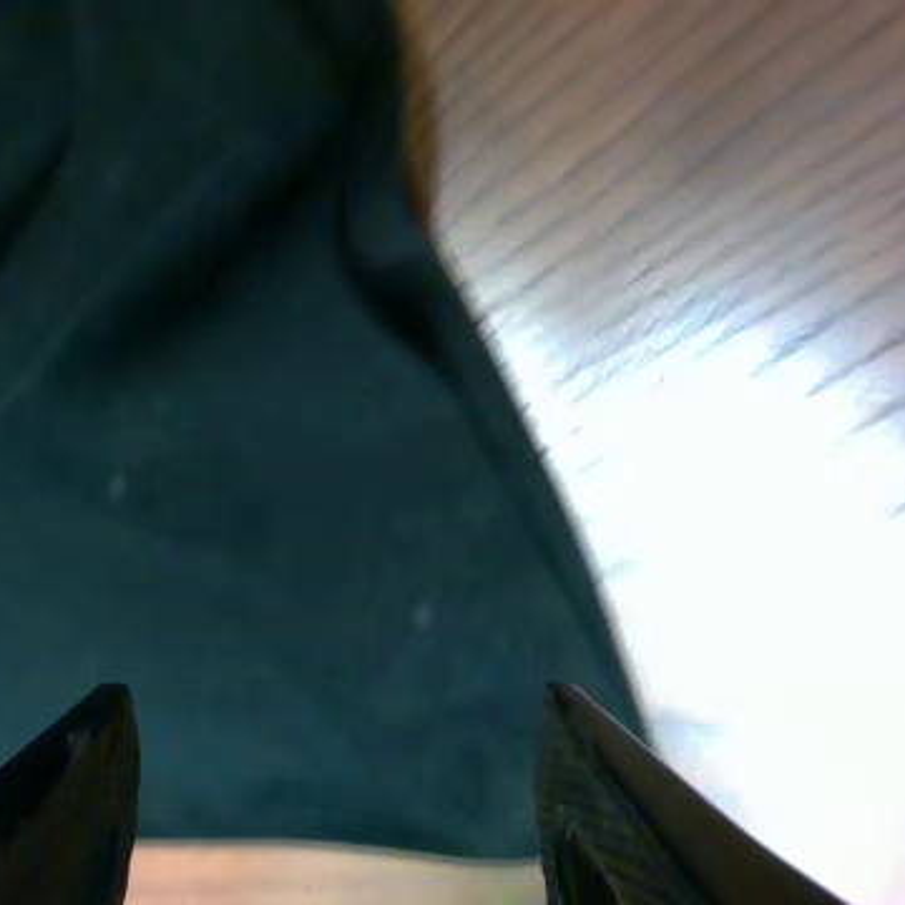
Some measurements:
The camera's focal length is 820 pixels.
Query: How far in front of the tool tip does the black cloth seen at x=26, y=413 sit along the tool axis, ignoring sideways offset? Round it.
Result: 0.09 m
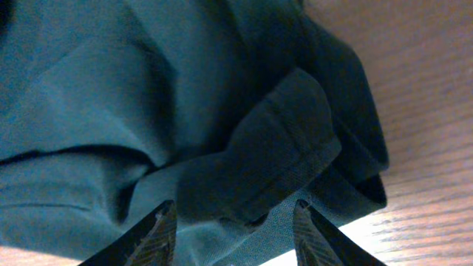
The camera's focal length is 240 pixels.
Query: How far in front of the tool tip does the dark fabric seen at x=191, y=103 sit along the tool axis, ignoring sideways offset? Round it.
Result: 0.04 m
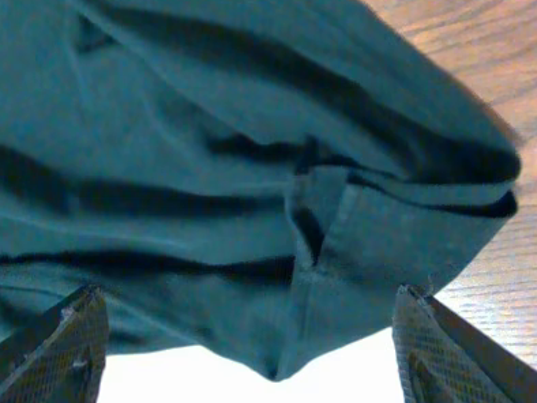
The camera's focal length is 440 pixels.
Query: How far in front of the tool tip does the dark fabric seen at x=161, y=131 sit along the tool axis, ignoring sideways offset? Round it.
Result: 0.17 m
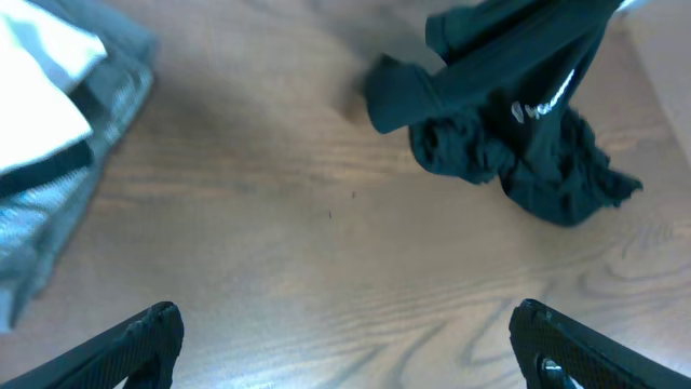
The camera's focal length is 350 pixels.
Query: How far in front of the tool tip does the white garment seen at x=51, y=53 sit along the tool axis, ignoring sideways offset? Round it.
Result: 0.18 m
